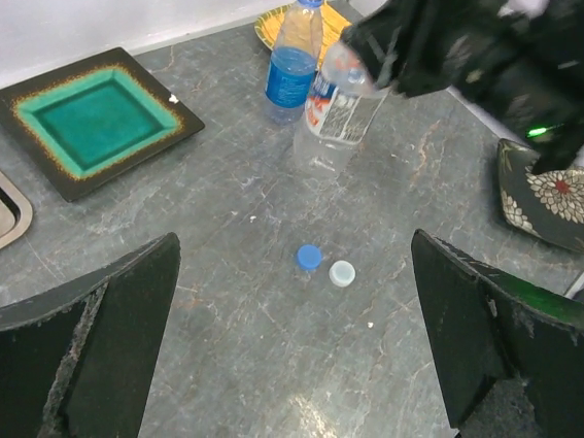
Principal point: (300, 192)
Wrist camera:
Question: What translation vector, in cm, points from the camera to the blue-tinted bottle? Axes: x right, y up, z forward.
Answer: [-0.3, 19.0, 52.3]

